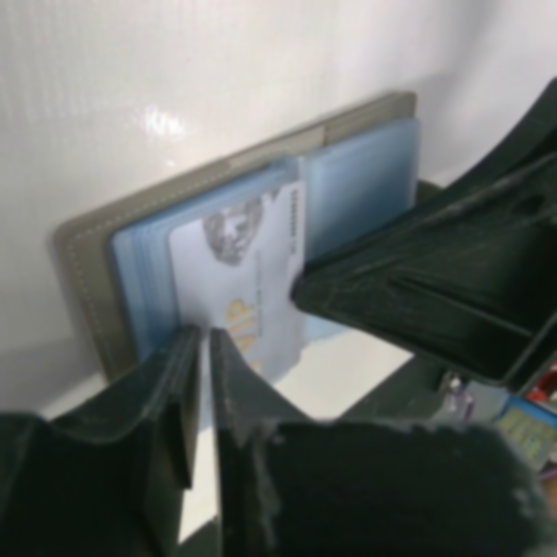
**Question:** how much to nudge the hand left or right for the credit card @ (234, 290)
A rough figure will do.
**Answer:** 0.01 metres right

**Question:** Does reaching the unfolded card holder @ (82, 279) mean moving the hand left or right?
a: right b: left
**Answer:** b: left

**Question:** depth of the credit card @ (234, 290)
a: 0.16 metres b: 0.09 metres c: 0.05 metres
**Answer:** a: 0.16 metres

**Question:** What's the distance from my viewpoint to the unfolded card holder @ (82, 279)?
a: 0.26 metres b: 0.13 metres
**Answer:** b: 0.13 metres

